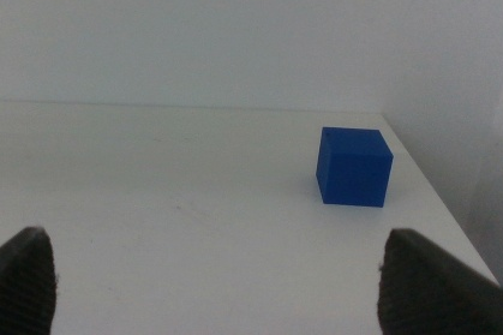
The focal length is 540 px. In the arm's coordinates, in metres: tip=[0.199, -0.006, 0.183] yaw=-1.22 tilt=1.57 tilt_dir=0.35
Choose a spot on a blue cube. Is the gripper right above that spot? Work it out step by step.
Blue cube: at (355, 154)
Going straight down, the gripper lands: below the image
Gap right in the image ≈ 0.134 m
Gap up in the image ≈ 0.326 m
Image right, in the arm's axes = (cos(yaw), sin(yaw)) = (cos(-1.22), sin(-1.22)) = (0.344, -0.939)
Image up, in the arm's axes = (-sin(yaw), cos(yaw)) = (0.939, 0.344)
Move = gap right · image right + gap up · image up = 0.134 · (0.344, -0.939) + 0.326 · (0.939, 0.344) = (0.352, -0.014) m
Goal = tip + move = (0.199, -0.006) + (0.352, -0.014) = (0.551, -0.020) m
Distance to move = √(0.352² + (-0.014)²) = 0.352 m
Lined up (within 0.02 m)? 0.352 ≥ 0.02, so no
